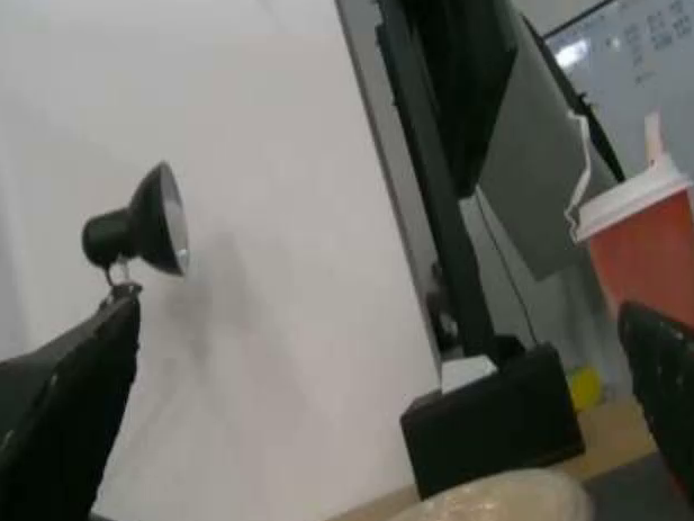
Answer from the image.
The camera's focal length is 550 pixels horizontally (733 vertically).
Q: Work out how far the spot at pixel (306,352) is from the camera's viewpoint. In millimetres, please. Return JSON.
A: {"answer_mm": 888}
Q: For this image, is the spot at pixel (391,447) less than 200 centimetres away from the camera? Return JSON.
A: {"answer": true}
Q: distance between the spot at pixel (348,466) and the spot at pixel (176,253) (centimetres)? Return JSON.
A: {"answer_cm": 36}
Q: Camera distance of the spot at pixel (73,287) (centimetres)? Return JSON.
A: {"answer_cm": 97}
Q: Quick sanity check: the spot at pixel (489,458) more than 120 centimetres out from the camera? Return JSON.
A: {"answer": false}
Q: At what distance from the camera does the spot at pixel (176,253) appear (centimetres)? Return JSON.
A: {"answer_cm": 79}
